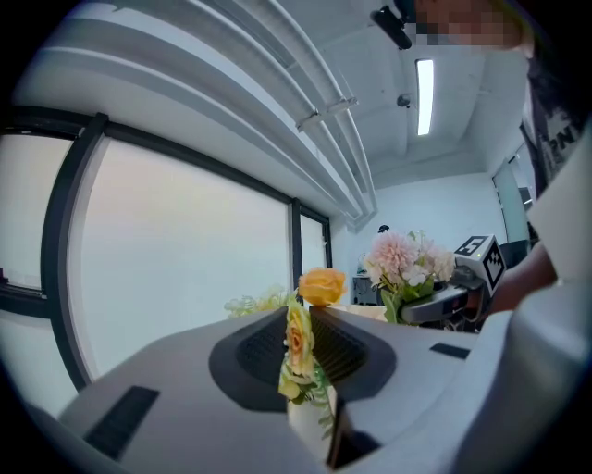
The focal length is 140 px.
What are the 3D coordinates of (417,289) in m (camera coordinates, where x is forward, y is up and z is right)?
(0.146, -0.069, 0.164)

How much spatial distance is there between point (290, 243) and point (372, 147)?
267.0 centimetres

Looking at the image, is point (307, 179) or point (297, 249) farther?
point (297, 249)

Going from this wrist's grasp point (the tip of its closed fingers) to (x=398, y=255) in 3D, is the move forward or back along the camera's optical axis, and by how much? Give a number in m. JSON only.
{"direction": "forward", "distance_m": 0.036}

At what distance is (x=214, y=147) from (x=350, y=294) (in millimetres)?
2339

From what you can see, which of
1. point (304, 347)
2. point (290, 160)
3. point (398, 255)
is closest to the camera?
point (304, 347)

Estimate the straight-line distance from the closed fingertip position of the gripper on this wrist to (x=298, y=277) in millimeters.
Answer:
1252

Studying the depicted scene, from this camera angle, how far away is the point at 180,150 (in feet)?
1.898

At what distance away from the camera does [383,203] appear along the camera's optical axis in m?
2.528

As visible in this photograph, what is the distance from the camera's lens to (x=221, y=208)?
844 millimetres

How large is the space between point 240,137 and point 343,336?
870 millimetres

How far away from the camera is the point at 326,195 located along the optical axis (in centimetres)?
148.1

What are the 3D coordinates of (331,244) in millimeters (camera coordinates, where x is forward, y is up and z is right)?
(2055, -102, 542)

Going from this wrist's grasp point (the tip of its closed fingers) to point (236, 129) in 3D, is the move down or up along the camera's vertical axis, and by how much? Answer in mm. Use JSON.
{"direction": "up", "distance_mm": 629}

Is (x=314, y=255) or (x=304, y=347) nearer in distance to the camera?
(x=304, y=347)

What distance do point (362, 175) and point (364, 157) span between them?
0.294m

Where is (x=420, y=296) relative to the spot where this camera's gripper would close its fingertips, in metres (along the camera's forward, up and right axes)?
(0.036, -0.028, 0.164)

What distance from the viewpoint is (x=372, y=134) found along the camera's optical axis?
2017 mm

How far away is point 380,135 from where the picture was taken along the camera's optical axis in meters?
1.998

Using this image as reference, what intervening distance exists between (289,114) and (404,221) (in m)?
2.682

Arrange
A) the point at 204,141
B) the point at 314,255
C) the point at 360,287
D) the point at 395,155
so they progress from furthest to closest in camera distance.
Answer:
the point at 395,155, the point at 360,287, the point at 314,255, the point at 204,141

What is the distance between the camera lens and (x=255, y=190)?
1.099 meters

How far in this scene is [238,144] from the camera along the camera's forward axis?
672 mm

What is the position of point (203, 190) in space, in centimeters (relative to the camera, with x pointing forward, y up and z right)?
(75.2, 29.8, -56.9)

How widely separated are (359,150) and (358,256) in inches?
81.00

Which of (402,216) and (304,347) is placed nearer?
(304,347)

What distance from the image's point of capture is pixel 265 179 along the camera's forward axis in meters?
1.055
